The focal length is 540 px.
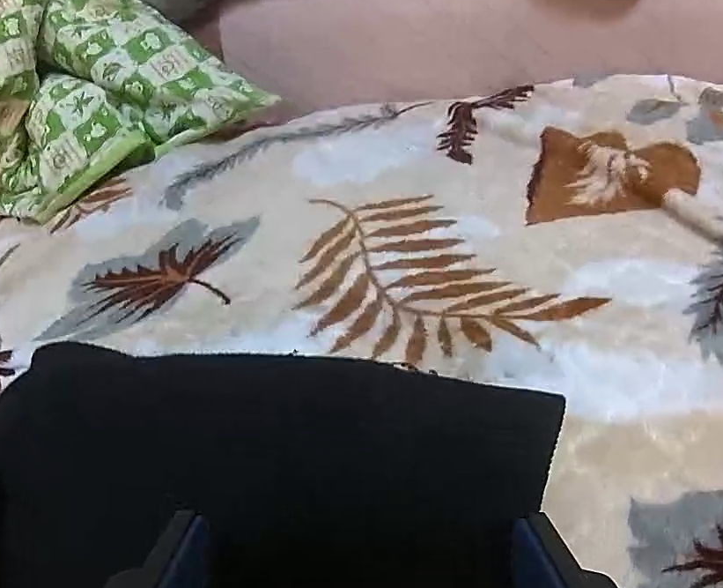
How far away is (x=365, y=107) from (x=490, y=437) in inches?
17.38

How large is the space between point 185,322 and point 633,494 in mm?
244

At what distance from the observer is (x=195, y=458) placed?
147mm

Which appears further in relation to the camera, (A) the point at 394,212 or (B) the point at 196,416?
(A) the point at 394,212

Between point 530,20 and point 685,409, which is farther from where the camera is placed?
point 530,20

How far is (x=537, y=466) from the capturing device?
5.24 inches

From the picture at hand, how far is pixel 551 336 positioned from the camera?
23.2 cm

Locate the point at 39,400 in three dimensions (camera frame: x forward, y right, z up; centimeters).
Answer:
(17.4, -12.1, -3.6)

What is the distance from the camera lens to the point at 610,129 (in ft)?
1.21

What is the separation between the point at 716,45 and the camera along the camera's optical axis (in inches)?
16.57

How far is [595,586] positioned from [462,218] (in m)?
0.26

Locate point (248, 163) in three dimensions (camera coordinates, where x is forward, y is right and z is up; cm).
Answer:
(44.7, -9.4, 11.2)

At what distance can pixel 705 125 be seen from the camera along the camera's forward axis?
351 mm

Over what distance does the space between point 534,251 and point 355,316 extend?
0.10m

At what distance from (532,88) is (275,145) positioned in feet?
0.80

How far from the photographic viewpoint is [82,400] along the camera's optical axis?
170mm

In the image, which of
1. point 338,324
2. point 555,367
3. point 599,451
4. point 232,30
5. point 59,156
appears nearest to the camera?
point 599,451

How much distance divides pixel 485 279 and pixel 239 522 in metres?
0.18

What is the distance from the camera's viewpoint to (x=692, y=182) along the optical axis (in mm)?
297

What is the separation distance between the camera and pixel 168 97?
0.48 meters

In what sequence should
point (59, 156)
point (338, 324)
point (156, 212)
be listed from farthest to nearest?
1. point (59, 156)
2. point (156, 212)
3. point (338, 324)

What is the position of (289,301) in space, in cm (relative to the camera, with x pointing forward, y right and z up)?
(29.3, -3.9, -0.4)

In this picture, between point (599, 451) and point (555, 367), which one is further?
point (555, 367)
